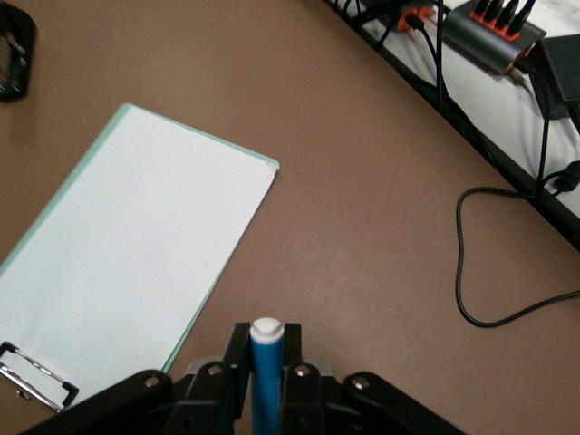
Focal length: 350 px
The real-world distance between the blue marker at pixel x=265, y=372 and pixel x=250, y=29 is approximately 44 centimetres.
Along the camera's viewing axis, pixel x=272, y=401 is 15 centimetres out.
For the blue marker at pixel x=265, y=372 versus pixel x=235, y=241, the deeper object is pixel x=235, y=241.
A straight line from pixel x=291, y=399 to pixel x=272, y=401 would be 6 centimetres long.
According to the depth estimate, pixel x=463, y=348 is 29 centimetres from the camera.
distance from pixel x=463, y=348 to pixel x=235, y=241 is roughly 23 centimetres
